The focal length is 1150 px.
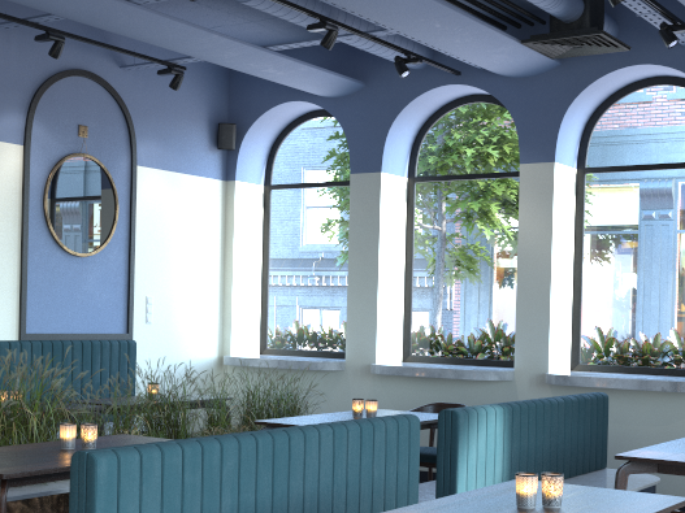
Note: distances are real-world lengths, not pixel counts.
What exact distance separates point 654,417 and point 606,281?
1.29m

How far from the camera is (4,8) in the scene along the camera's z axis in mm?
8814

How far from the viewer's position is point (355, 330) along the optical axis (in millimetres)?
10283

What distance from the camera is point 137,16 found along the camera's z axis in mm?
7913

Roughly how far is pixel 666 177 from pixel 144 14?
4.31 metres

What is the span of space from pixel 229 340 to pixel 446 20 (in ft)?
14.1

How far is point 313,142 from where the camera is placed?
11232 mm

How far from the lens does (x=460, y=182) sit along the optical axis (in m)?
10.4

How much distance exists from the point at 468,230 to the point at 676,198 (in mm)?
1807

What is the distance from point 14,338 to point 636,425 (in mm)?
4838

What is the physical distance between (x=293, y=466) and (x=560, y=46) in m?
5.08

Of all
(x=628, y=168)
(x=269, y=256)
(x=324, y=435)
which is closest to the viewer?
(x=324, y=435)

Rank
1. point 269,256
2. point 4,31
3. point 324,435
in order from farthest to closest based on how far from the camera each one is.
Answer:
point 269,256 > point 4,31 > point 324,435

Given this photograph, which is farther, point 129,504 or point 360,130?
point 360,130

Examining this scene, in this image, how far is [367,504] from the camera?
16.6ft

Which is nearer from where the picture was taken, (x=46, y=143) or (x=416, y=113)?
(x=46, y=143)

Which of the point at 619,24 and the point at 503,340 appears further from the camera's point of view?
the point at 503,340

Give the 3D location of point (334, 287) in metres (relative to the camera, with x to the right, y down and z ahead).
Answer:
(-0.08, 0.30, 11.01)

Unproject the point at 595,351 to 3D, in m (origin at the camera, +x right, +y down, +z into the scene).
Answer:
(2.08, 0.79, 9.63)

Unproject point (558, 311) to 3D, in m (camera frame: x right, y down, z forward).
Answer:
(1.74, 0.45, 9.47)

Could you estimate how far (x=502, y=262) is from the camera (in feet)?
33.2

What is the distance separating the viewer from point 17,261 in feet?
29.1

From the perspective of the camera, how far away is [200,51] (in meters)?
8.77
